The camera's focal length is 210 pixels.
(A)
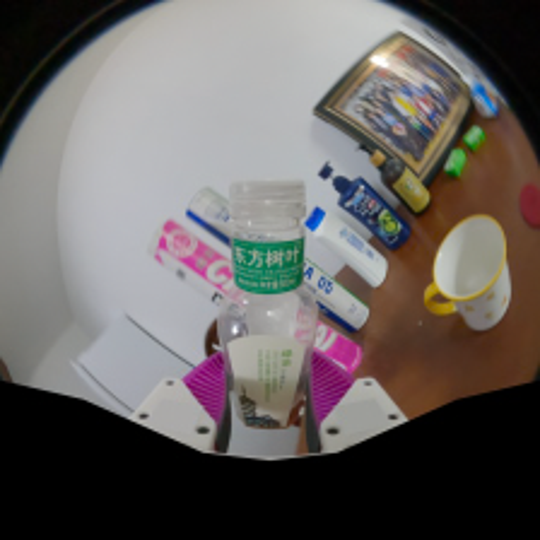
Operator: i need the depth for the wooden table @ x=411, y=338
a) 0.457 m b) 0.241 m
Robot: b) 0.241 m
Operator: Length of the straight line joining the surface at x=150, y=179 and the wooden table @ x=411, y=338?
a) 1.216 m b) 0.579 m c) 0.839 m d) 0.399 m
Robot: c) 0.839 m
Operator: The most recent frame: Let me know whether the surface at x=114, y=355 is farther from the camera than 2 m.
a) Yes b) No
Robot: b) No
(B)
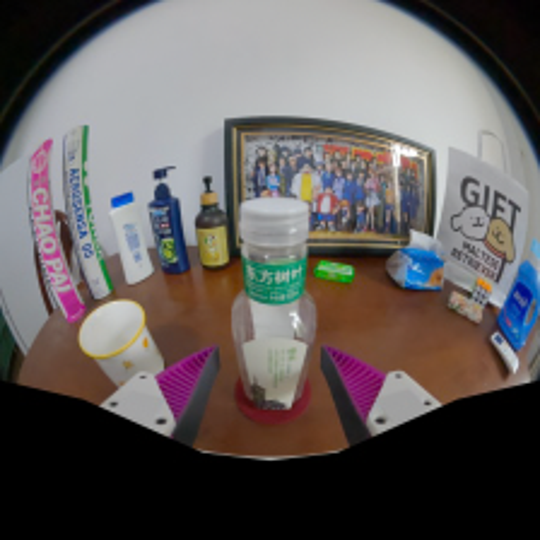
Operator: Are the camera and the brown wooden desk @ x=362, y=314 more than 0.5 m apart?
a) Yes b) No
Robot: b) No
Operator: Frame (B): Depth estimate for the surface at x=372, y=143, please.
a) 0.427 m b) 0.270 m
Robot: a) 0.427 m
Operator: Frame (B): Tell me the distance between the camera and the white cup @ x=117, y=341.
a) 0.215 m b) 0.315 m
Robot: a) 0.215 m
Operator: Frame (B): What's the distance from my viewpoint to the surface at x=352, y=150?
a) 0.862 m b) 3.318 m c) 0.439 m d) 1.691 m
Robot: c) 0.439 m
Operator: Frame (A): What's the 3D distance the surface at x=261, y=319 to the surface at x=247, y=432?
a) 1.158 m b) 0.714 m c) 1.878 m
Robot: a) 1.158 m
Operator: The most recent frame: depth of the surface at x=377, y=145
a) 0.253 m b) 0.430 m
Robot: b) 0.430 m
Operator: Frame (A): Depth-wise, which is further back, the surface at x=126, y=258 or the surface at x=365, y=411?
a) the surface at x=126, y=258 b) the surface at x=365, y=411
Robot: a) the surface at x=126, y=258
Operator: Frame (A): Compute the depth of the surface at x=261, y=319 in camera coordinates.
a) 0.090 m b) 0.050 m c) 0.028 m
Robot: a) 0.090 m
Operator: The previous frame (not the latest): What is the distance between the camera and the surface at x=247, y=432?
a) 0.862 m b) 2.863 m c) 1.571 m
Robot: a) 0.862 m
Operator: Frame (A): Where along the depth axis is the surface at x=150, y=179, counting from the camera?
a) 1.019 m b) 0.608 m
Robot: b) 0.608 m
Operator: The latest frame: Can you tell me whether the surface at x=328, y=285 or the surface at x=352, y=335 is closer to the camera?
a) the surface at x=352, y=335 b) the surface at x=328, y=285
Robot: a) the surface at x=352, y=335
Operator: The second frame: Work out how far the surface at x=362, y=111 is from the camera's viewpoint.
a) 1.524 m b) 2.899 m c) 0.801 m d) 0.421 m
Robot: d) 0.421 m
